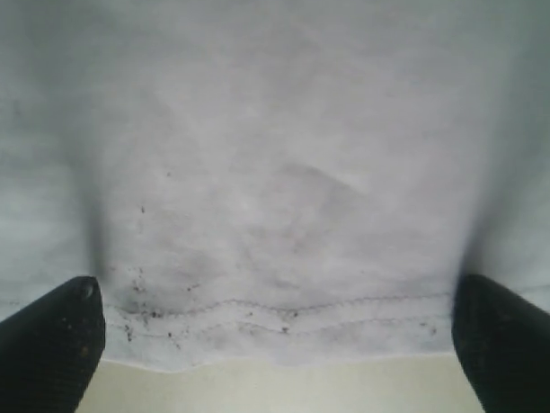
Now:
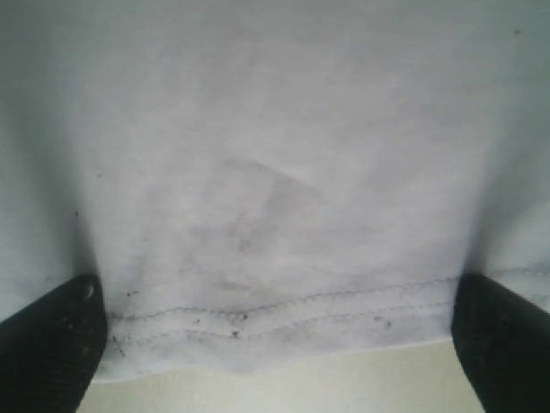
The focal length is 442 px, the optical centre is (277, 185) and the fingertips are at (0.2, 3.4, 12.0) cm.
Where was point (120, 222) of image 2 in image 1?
[185, 219]
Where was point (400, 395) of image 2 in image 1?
[442, 402]
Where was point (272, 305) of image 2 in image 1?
[321, 305]
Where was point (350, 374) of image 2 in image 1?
[393, 378]
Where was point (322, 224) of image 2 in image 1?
[371, 230]
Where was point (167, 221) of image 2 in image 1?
[228, 220]
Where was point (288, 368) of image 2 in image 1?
[334, 367]
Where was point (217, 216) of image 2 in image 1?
[274, 218]
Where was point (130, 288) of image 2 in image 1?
[191, 282]
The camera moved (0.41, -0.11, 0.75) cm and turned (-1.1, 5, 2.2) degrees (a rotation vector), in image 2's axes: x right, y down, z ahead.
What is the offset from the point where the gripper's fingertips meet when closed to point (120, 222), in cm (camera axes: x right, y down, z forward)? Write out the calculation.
In image 1: (185, 219)
Lens distortion: small
Corrected for the turn = (185, 219) rotated by (1.1, -5, -2.2) degrees = (145, 215)
Shift in x = 145 − 120 = 25 px
Pixels from centre = 145 − 277 = -132 px
Depth = (focal length × move right − pixels from centre × move ahead) ÷ shift = (442 × 0.41 − (-132) × 0.75) ÷ 25 = (181.22 − (-99)) ÷ 25 = 280.22 ÷ 25 = 11.2 cm
Right of the camera = (x − centre x) × depth ÷ focal length = (120 − 277) × 11.2 ÷ 442 = -4.0 cm
Down from the camera = (y − centre y) × depth ÷ focal length = (222 − 185) × 11.2 ÷ 442 = 0.9 cm
From the fingertips = (right, down, depth) − fingertips = (-4.0, 0.9, 11.2) − (0.2, 3.4, 12.0) = (-4.2, -2.5, -0.8) cm
Is that point where the fingertips would close? no
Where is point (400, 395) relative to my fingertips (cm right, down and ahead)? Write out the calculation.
In image 1: (442, 402)
Lens distortion: small
Corrected for the turn = (442, 402) rotated by (1.1, -5, -2.2) degrees = (406, 380)
Shift in y = 380 − 395 = -15 px
Pixels from centre = 380 − 185 = 195 px
Depth = (focal length × move down − pixels from centre × move ahead) ÷ shift = (442 × (-0.11) − 195 × 0.75) ÷ (-15) = (-48.62 − 146.25) ÷ (-15) = -194.87 ÷ (-15) = 13.0 cm
Right of the camera = (x − centre x) × depth ÷ focal length = (400 − 277) × 13.0 ÷ 442 = 3.6 cm
Down from the camera = (y − centre y) × depth ÷ focal length = (395 − 185) × 13.0 ÷ 442 = 6.2 cm
From the fingertips = (right, down, depth) − fingertips = (3.6, 6.2, 13.0) − (0.2, 3.4, 12.0) = (3.4, 2.8, 1.0) cm
Is that point where the fingertips would close? no
